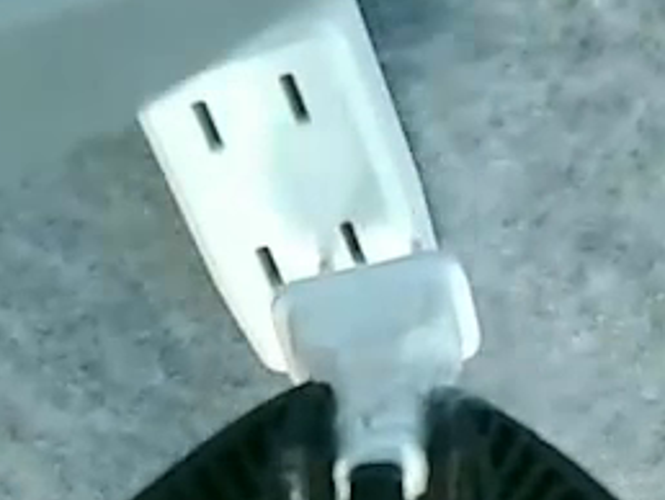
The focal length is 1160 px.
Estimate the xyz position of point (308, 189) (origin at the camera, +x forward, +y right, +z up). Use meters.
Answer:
(0.152, -0.003, 0.008)

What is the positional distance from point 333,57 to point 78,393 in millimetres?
69

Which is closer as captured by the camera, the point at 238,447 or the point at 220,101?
the point at 238,447

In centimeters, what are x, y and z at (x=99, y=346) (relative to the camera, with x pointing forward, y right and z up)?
(18.1, -3.5, -1.4)

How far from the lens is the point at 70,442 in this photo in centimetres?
18.8

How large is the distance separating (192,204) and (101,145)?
0.018 m

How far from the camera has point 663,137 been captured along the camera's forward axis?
16.6cm

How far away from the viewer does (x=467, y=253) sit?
0.579ft

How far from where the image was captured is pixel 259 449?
0.118 meters

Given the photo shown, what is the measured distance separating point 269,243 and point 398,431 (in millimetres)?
39

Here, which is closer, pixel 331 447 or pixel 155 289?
pixel 331 447

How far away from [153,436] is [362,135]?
65 mm

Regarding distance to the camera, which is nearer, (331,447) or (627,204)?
(331,447)

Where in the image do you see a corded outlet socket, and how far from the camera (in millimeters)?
[292, 173], 152 millimeters

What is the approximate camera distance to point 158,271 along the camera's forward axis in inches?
6.93

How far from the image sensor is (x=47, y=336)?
18.1 centimetres

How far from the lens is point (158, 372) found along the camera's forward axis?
0.598ft

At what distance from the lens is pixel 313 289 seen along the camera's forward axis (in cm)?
14.1
